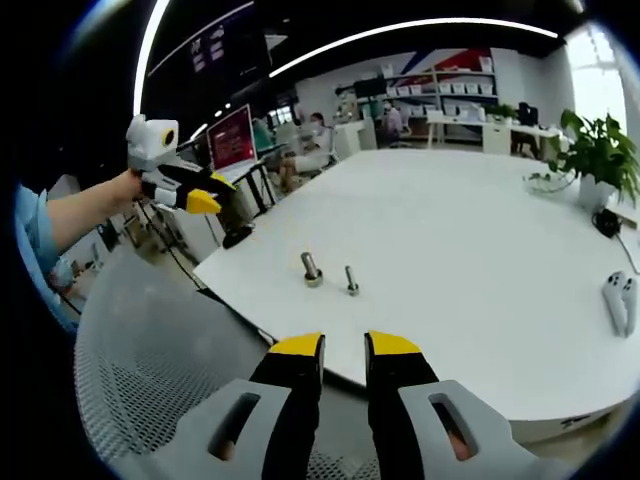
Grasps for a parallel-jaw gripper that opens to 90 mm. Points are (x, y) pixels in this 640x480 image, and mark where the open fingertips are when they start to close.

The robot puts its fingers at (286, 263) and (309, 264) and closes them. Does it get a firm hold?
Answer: No

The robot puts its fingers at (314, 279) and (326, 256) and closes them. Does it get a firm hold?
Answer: No

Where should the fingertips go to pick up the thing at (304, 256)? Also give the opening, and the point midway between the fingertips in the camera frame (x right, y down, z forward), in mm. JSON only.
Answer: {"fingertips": [[297, 267], [323, 268]], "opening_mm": 56, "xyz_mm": [-47, 52, 409]}

